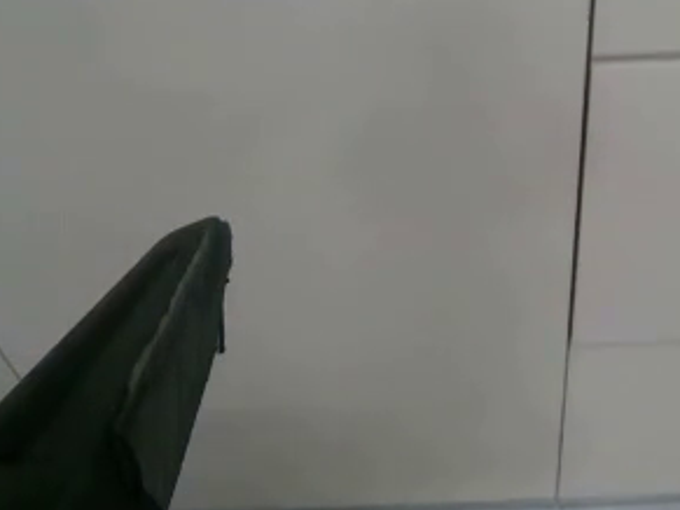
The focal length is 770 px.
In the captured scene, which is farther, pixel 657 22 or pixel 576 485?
pixel 576 485

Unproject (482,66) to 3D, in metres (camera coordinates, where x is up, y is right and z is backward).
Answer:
(0.084, 0.065, -0.338)

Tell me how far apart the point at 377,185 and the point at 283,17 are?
0.098m

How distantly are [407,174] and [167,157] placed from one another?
0.118m

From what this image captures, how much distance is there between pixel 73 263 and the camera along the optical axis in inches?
17.94

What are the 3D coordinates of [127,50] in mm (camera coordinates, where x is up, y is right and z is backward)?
(90, -91, -356)

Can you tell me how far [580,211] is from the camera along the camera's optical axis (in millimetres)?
390

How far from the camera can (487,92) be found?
34.7cm

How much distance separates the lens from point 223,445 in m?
0.582

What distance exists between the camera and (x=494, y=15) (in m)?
0.321

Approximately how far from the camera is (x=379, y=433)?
552mm

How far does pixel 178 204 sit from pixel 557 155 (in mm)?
196

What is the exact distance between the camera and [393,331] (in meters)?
0.470

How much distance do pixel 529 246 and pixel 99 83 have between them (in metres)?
0.227

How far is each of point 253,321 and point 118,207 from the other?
0.106m

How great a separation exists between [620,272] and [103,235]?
0.935ft

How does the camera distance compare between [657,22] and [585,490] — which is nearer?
[657,22]

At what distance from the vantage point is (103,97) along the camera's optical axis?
0.374 m

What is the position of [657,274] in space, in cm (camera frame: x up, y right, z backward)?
(-1.2, 18.1, -41.3)

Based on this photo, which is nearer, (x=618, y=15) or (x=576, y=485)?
(x=618, y=15)

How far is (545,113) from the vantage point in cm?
35.1
